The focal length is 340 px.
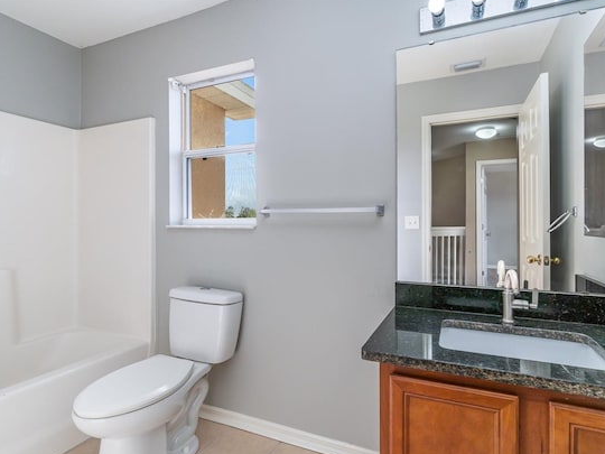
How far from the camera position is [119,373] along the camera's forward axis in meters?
1.62

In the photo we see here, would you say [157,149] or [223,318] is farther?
[157,149]

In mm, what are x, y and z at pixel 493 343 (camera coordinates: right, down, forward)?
(691, 421, 1197)

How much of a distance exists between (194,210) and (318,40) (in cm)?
129

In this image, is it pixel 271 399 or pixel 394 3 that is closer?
pixel 394 3

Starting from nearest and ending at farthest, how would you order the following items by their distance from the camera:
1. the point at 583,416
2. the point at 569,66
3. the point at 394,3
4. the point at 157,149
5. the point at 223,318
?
1. the point at 583,416
2. the point at 569,66
3. the point at 394,3
4. the point at 223,318
5. the point at 157,149

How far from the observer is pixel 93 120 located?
2.54 metres

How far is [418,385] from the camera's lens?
93 centimetres

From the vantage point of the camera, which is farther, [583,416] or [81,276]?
[81,276]

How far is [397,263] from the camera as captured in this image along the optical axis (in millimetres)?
1557

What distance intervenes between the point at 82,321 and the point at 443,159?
8.64 ft

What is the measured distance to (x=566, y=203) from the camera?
50.1 inches

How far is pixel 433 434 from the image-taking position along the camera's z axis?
3.00 feet

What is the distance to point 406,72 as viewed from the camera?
1528 mm

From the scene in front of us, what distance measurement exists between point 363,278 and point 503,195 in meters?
0.71

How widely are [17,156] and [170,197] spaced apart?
0.99m

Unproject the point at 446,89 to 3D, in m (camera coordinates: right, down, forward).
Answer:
(0.63, -0.60, 1.47)

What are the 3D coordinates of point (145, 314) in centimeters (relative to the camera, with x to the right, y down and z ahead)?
(-102, 57, 227)

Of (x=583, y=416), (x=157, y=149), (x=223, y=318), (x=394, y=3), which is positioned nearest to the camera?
(x=583, y=416)

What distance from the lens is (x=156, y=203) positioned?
7.38 ft

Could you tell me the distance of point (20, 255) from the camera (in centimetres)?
228

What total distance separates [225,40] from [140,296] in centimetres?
166

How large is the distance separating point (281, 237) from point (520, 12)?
4.69 ft
